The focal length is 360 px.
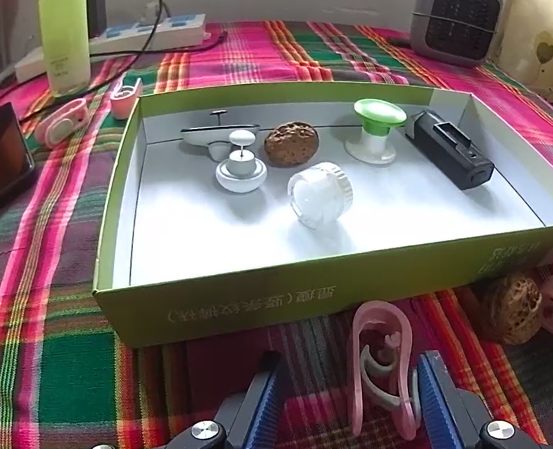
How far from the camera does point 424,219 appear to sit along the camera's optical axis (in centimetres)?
18.0

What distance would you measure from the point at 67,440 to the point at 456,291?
0.575 ft

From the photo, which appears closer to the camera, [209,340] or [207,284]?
[207,284]

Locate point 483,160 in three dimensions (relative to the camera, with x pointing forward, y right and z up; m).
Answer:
(0.193, 0.123, 0.043)

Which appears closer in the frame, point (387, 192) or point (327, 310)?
point (327, 310)

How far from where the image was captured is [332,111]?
0.23 meters

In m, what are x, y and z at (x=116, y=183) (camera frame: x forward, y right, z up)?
(0.144, -0.069, 0.019)

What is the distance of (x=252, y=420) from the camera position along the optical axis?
8.1 centimetres

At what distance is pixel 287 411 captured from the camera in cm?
11.2

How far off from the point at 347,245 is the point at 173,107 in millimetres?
135

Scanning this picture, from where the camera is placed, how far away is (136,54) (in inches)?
14.22

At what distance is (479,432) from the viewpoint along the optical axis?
0.06 m

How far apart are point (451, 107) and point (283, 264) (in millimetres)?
214

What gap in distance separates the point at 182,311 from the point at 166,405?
3.5cm

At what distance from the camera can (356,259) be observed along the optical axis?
0.375 ft

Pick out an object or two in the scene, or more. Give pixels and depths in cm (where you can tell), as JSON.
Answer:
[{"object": "clear jar", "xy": [320, 193]}, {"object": "shallow green box", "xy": [262, 307], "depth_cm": 12.3}, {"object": "green bottle", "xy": [64, 23]}, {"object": "power strip", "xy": [161, 36], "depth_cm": 36.8}, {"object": "small heater", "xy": [455, 16], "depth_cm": 36.3}, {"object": "pink hair clip", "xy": [382, 374], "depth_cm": 11.5}]

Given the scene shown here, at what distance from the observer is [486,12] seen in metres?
0.35

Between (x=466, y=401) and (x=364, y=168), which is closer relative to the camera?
(x=466, y=401)
